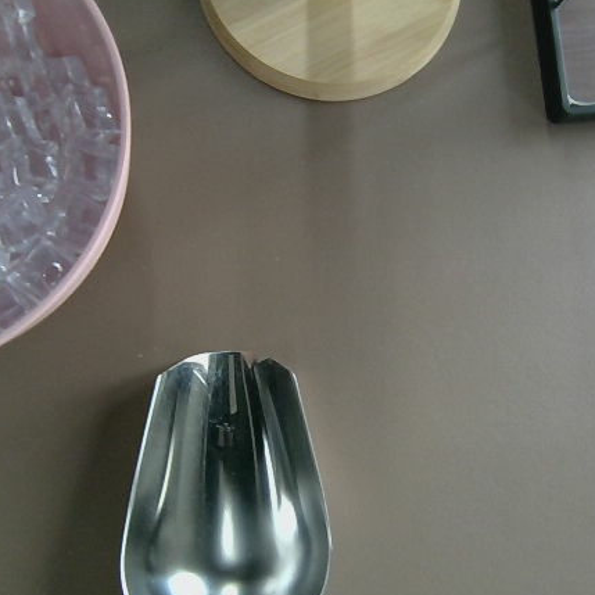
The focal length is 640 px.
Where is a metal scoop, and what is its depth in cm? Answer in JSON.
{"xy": [226, 534], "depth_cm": 32.1}
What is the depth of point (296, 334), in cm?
35.8
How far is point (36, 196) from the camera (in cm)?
30.2
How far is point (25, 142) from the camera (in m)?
0.31
